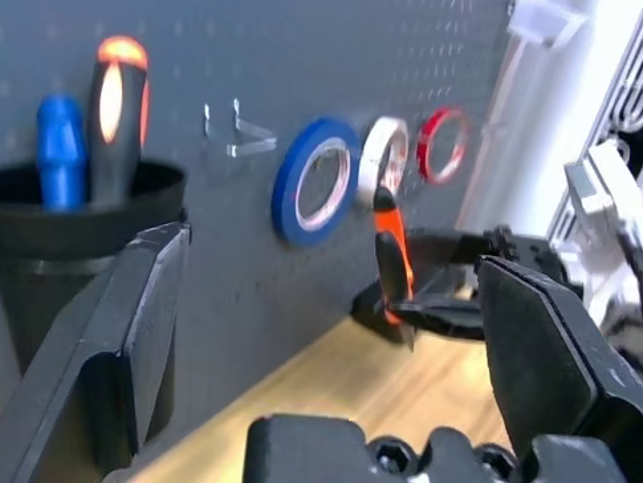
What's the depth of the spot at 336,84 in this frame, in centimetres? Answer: 45cm
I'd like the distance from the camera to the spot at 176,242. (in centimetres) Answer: 11cm
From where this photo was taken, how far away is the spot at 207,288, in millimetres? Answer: 399mm
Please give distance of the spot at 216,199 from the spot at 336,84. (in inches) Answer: 6in
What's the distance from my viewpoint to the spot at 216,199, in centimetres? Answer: 38cm
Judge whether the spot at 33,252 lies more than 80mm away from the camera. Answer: Yes
